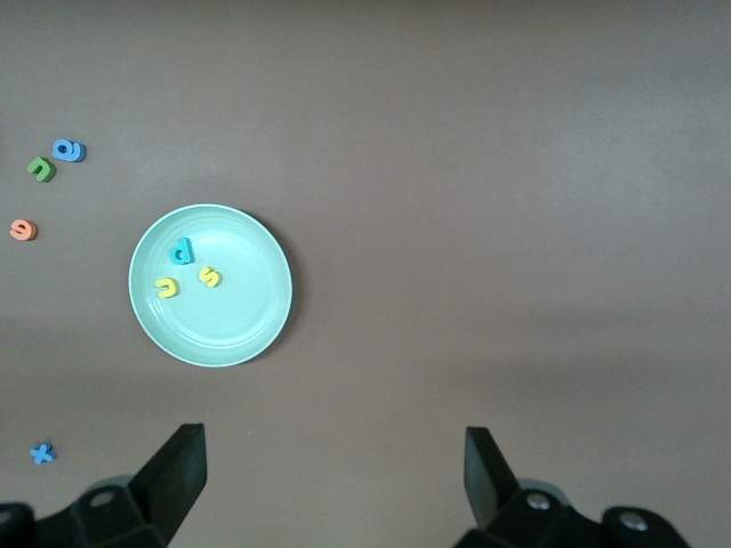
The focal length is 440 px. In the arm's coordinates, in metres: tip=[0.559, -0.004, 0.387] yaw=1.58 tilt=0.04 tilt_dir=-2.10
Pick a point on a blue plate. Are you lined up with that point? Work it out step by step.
Blue plate: pixel (224, 324)
Going straight down, the gripper lands at: (366, 293)
Gap right in the image ≈ -0.177 m
Gap up in the image ≈ -0.036 m
Image right, in the arm's axes = (cos(yaw), sin(yaw)) = (cos(1.58), sin(1.58)) = (-0.009, 1.000)
Image up, in the arm's axes = (-sin(yaw), cos(yaw)) = (-1.000, -0.009)
Move = gap right × image right + gap up × image up = -0.177 × (-0.009, 1.000) + (-0.036) × (-1.000, -0.009) = (0.038, -0.177) m
Goal = tip + move = (0.559, -0.004) + (0.038, -0.177) = (0.597, -0.181) m
Distance to move = √(0.038² + (-0.177)²) = 0.181 m
Lined up (within 0.02 m)? 0.181 ≥ 0.02, so no
